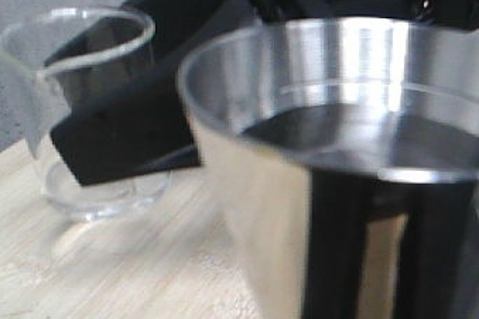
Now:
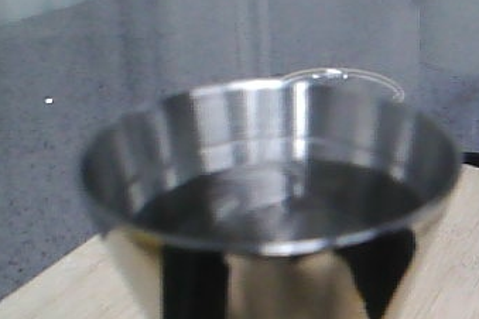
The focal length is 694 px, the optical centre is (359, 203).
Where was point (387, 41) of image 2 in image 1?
hidden
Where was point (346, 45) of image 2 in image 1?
hidden
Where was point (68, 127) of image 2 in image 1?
out of view
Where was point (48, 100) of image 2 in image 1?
out of view
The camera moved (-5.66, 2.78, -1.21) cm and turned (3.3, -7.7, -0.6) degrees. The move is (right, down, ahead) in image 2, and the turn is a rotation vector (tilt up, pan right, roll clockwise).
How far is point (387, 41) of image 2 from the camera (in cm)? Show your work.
In image 1: hidden, so can't triangulate
Estimated depth ≈ 60.2 cm
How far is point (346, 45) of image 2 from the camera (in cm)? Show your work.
In image 1: hidden, so can't triangulate
Estimated depth ≈ 58.6 cm
